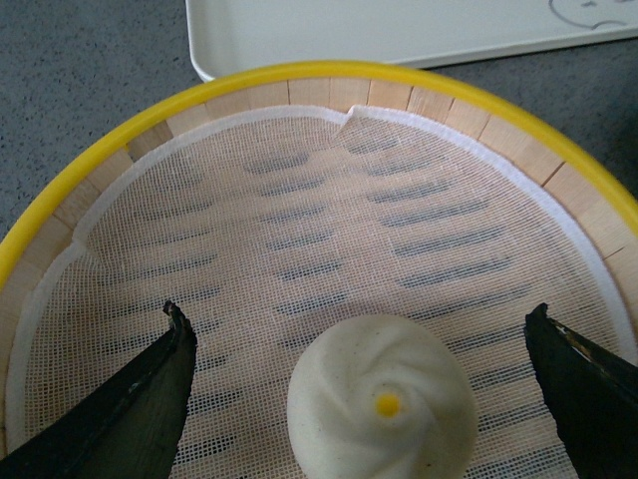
Question: Less than 13 inches from the camera: is that where the point at column 250, row 102 is? True or false?
Answer: True

Question: Please compare the point at column 27, row 267 and the point at column 97, row 456 and say which is nearer to the camera.
Answer: The point at column 97, row 456 is closest.

Question: How far from the camera would you say the point at column 17, row 23 is?
Answer: 11.0 inches or so.

